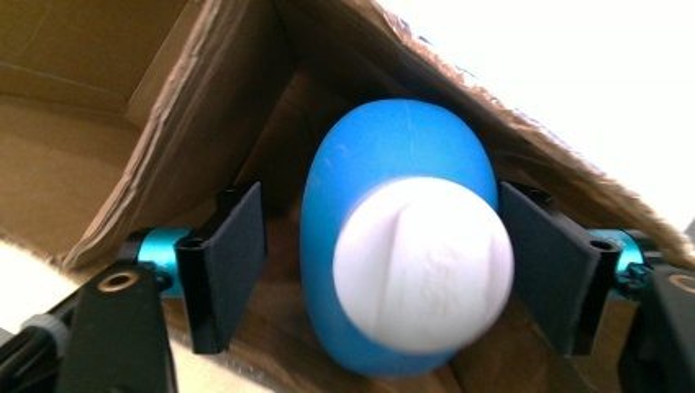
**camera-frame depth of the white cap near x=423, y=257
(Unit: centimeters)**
5.9 centimeters

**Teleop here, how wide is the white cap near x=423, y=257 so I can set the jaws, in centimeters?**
3.0 centimeters

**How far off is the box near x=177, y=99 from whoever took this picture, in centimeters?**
8.7 centimeters

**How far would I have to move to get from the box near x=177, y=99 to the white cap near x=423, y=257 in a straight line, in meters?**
0.070 meters

